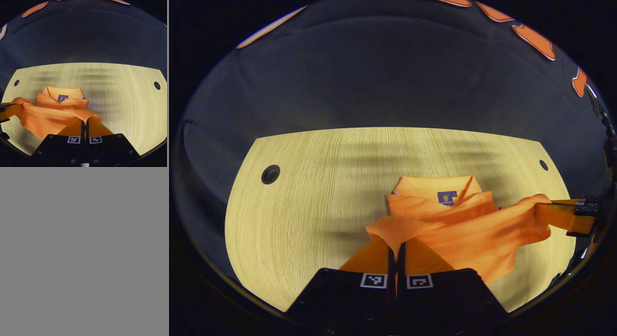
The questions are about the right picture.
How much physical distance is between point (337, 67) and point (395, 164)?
0.236 meters

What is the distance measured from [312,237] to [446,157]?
31.5 cm

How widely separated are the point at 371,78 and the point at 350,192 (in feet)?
0.756

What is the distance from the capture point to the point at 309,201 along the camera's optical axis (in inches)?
9.03

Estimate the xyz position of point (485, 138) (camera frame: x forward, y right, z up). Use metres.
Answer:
(0.369, 0.270, 0.100)

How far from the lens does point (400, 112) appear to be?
1.010ft

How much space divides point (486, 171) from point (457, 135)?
0.132 m

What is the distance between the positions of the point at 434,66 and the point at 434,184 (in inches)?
9.67

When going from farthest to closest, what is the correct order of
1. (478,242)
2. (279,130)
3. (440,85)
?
(279,130) > (440,85) > (478,242)

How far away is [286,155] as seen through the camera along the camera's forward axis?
0.291 meters

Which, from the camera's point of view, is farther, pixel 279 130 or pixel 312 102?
pixel 279 130

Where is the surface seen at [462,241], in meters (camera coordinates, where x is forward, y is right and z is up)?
(0.176, 0.100, -0.120)

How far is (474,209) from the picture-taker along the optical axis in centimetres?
22.7

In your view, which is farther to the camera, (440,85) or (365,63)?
(440,85)

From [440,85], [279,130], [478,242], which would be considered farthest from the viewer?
[279,130]

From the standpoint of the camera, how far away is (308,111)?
0.898 ft

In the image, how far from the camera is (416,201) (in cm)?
23.6

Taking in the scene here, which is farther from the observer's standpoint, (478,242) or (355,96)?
(355,96)

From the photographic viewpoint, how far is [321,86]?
21.7 centimetres

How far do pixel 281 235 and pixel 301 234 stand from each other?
0.152 ft

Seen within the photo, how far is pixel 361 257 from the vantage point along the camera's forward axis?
3.68 inches

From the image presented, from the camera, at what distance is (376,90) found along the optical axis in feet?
0.801

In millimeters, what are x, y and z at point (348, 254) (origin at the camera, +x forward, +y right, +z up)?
(181, -67, -144)
